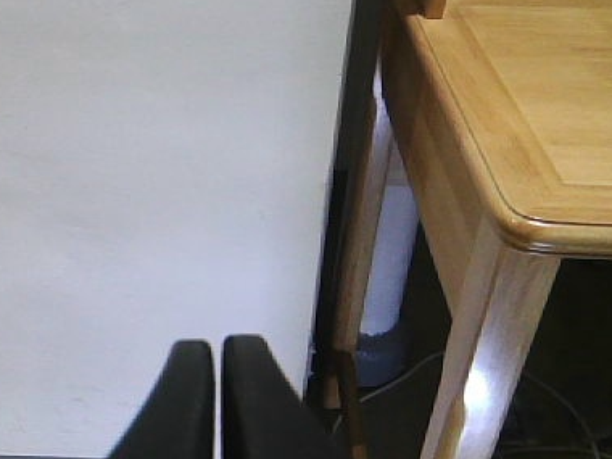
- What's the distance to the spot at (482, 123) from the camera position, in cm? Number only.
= 57.0
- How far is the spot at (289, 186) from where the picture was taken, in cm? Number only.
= 80.9
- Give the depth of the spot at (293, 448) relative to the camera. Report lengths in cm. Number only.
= 8.6
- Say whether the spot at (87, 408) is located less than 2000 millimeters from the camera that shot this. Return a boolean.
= true
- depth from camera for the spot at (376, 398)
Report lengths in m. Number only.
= 1.327
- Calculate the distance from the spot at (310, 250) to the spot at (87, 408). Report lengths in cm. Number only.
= 36.9
